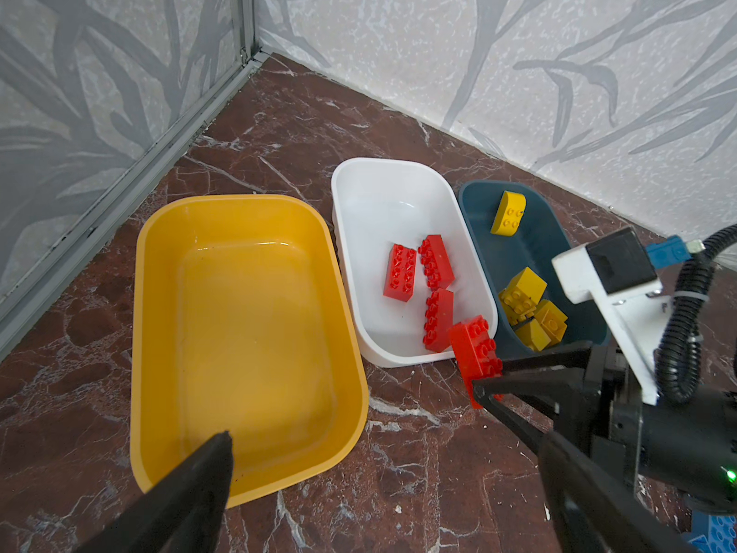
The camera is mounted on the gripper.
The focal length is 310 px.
Q1. I need the curved yellow brick at (508, 213) at the mustard-yellow tub at (160, 335). Do I move it left or right in the picture?
A1. left

Q2. relative to the curved yellow brick at (508, 213), is the mustard-yellow tub at (160, 335) down or up in the photo
A2. down

Q3. If the robot picked up the white tub at (376, 215), would it need to carry it left or right to reach the mustard-yellow tub at (160, 335)?
A3. left

Q4. Measured from the camera, is the mustard-yellow tub at (160, 335) closer or farther than the white tub at (376, 215)?
A4. closer

Q5. In image coordinates, must the mustard-yellow tub at (160, 335) move up or down to reach the white tub at (376, 215)?
A5. up

